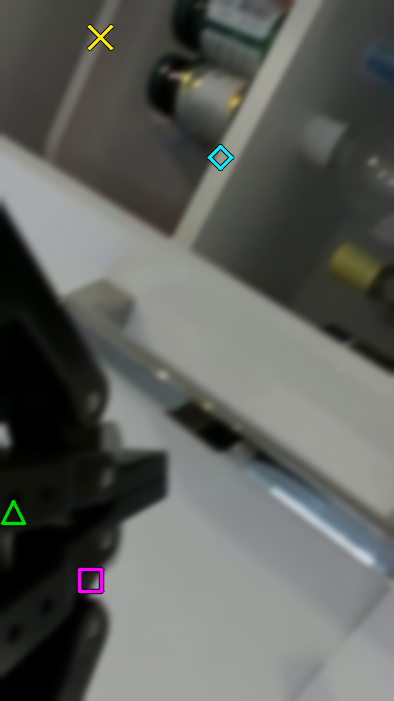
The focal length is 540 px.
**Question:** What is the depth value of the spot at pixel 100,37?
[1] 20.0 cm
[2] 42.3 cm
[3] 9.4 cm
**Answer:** 2

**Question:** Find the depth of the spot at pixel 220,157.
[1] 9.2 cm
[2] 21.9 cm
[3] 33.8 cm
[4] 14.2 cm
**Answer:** 3

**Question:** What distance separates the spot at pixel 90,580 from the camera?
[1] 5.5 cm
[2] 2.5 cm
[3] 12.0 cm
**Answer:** 3

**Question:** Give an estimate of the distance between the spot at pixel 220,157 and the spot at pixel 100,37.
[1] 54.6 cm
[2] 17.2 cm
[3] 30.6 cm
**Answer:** 2

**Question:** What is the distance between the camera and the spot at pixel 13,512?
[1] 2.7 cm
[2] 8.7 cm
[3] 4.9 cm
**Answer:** 2

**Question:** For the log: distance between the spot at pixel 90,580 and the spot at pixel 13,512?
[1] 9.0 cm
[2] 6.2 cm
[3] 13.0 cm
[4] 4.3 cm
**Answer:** 4

